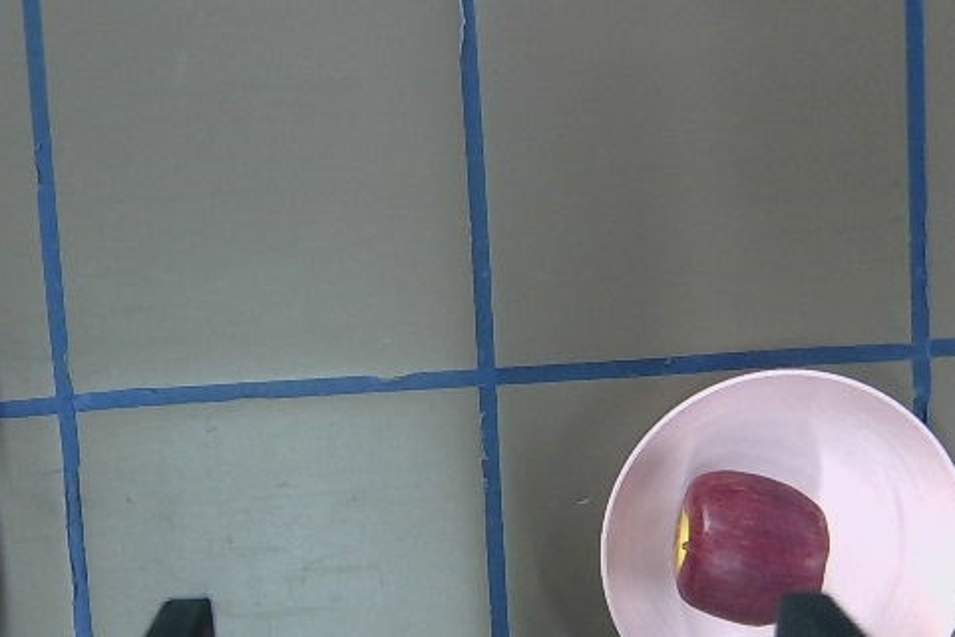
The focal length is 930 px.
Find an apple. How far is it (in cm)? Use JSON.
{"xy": [753, 538], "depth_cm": 44.8}
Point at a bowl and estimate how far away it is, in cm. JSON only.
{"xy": [818, 432], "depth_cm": 51.2}
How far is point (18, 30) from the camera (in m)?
0.516
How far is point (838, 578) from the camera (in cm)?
52.1
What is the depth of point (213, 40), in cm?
51.4
